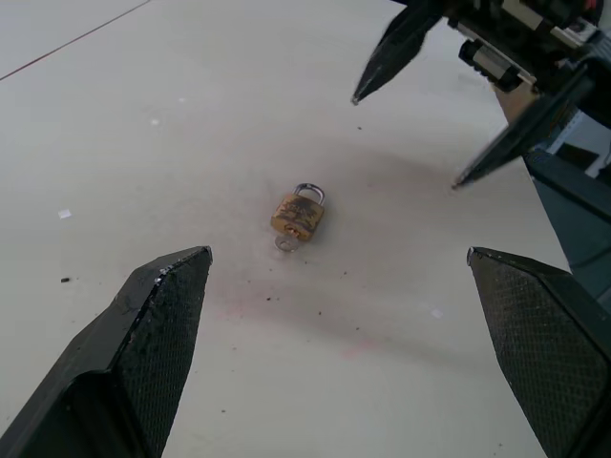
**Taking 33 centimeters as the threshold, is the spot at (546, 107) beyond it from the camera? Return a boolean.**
False

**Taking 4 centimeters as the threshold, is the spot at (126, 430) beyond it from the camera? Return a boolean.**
True

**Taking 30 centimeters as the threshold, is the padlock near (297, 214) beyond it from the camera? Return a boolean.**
False

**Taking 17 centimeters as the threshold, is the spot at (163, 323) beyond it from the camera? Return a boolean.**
False

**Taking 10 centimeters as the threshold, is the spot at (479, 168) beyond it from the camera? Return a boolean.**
True

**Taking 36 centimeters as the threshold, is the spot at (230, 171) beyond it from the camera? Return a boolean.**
False

